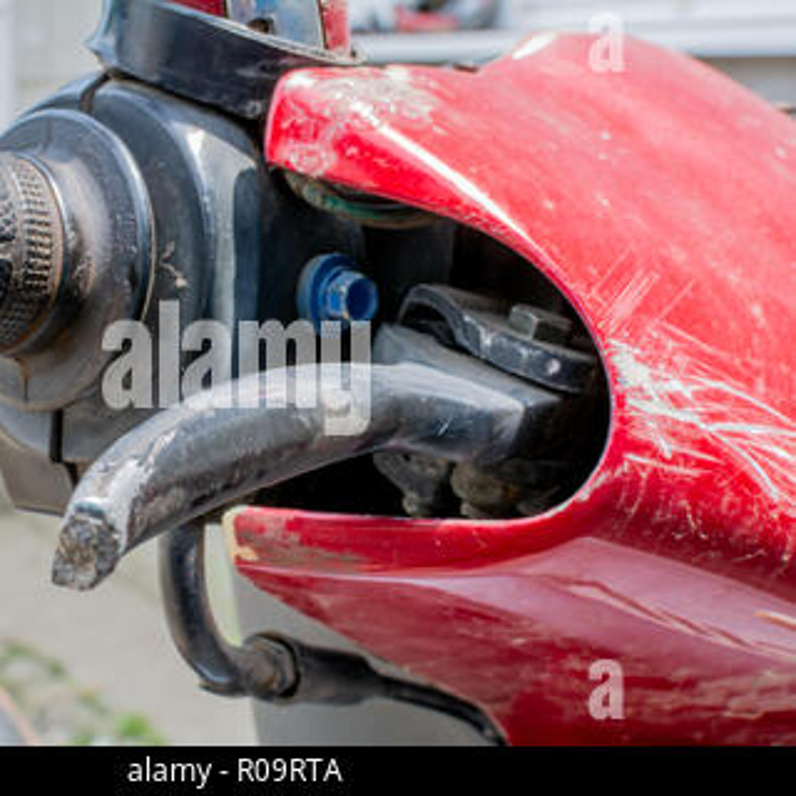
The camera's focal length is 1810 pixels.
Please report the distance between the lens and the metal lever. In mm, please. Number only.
270

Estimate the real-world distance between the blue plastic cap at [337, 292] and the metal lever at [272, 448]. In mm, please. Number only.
48

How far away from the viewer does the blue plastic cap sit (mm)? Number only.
309

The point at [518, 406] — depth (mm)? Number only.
296

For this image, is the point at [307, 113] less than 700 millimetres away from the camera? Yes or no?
yes

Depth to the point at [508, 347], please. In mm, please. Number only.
300

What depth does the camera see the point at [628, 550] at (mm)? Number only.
287

